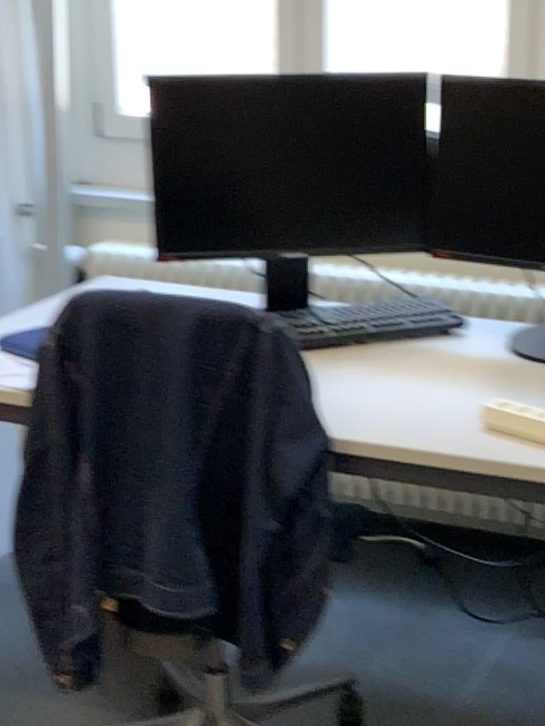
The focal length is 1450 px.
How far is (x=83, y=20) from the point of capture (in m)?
3.91

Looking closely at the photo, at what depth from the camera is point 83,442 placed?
7.75 ft

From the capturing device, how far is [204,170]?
284cm

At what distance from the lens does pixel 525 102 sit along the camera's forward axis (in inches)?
108

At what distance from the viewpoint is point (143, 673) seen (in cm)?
300

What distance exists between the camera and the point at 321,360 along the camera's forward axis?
2.73 metres

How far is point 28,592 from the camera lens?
2.46 meters

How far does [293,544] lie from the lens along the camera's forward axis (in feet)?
7.78
